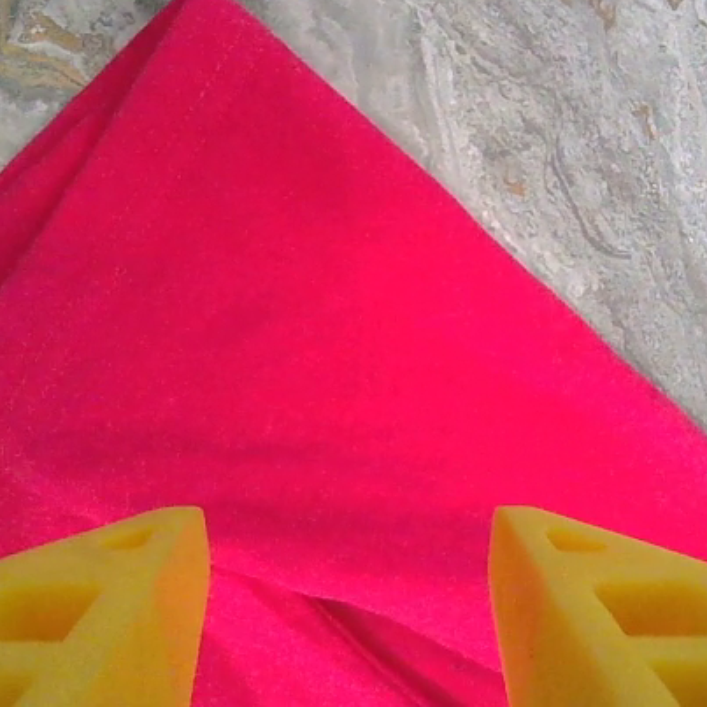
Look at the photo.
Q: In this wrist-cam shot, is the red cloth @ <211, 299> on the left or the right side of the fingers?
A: left
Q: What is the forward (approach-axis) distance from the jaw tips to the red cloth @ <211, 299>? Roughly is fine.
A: 9 cm
